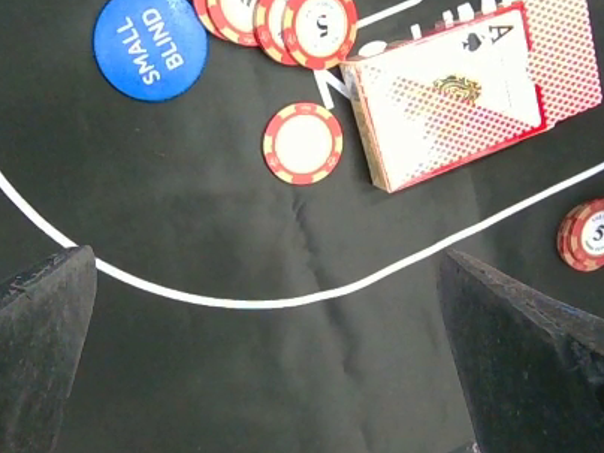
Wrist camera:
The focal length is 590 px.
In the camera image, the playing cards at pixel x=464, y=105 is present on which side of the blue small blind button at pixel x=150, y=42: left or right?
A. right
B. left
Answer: A
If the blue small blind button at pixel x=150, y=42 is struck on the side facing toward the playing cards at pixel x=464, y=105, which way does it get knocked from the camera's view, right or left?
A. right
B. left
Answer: B
